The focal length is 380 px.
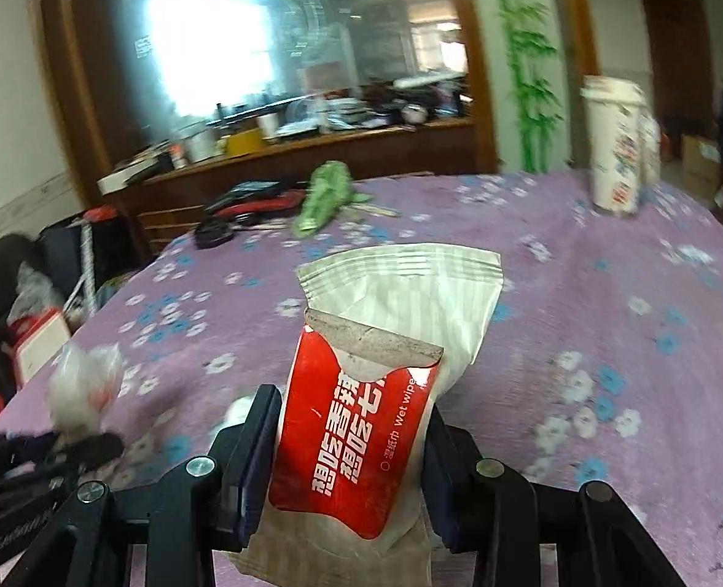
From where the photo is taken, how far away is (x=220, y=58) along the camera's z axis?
3.049 feet

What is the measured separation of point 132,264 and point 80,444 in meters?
1.30

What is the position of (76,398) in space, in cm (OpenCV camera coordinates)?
(-16.8, 6.3, 17.0)

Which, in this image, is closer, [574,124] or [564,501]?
[564,501]

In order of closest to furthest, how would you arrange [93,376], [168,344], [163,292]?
[93,376], [168,344], [163,292]

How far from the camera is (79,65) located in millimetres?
869

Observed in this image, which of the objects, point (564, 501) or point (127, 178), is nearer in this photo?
point (564, 501)

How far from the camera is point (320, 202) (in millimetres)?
553

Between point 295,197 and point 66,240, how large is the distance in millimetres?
935

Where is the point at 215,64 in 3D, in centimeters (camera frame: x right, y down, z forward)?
(-44.1, -71.1, 94.5)

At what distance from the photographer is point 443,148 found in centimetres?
76.1

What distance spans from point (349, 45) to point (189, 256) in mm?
687

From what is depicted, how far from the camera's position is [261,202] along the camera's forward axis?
59.6cm

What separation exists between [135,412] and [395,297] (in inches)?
10.85

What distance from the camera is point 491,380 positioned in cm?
24.7

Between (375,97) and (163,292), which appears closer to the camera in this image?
(163,292)

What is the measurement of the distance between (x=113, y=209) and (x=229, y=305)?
112.2 centimetres

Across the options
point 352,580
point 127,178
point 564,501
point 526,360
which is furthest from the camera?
point 127,178

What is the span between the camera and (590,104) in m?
0.38

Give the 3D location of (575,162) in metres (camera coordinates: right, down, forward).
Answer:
(0.542, -0.328, 0.797)

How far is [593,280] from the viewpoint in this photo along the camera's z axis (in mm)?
314

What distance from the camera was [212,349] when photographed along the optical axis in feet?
1.08

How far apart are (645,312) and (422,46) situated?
816 mm
